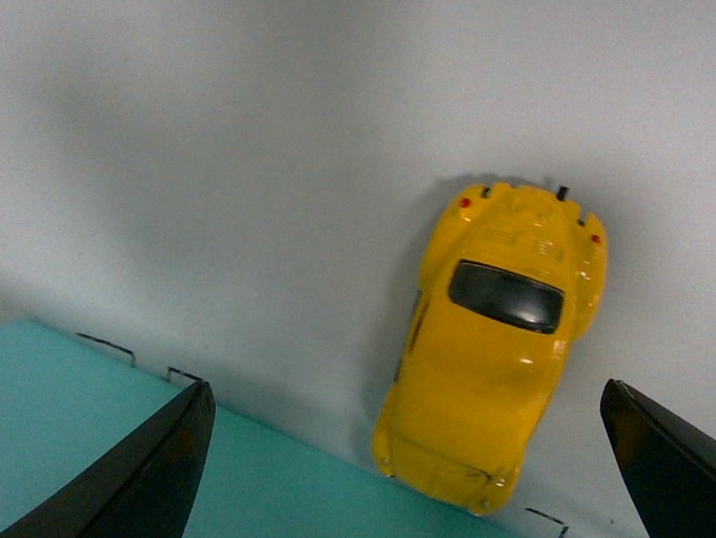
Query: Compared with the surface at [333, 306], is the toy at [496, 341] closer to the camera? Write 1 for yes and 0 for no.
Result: 1
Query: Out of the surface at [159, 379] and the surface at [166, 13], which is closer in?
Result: The surface at [166, 13].
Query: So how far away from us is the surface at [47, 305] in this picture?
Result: About 221 mm.
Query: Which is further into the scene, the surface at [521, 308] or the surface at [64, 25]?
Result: The surface at [64, 25].
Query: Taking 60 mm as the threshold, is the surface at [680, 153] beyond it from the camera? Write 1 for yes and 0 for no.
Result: 1
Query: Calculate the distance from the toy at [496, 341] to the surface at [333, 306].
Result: About 71 mm.
